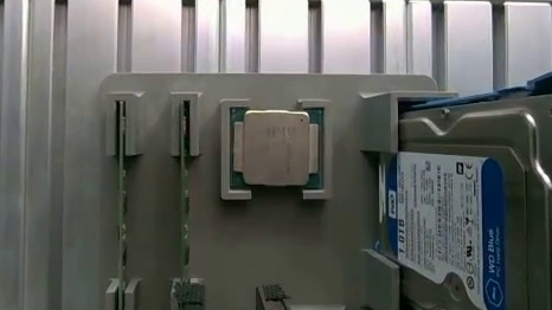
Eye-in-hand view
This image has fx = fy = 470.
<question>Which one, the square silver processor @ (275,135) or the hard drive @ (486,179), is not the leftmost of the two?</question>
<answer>the hard drive</answer>
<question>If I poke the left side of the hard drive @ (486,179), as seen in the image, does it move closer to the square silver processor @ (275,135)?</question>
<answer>no</answer>
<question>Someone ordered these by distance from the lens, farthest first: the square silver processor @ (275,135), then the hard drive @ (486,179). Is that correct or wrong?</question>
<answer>correct</answer>
